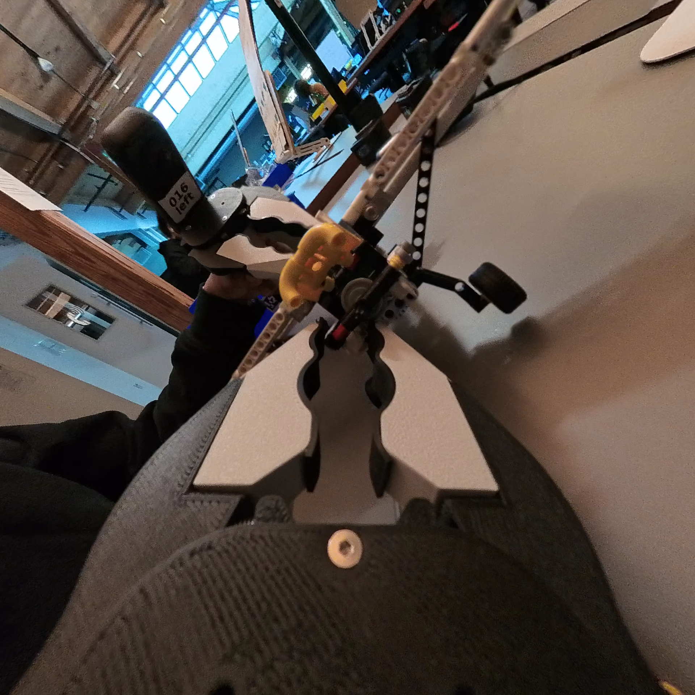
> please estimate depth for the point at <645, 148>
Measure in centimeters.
17.7cm.
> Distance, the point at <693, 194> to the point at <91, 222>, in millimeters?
6968mm.
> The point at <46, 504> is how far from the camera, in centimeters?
28.7cm.
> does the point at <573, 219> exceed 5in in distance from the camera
Yep.
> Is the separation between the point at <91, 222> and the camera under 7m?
Yep.
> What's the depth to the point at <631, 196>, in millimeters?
166mm.
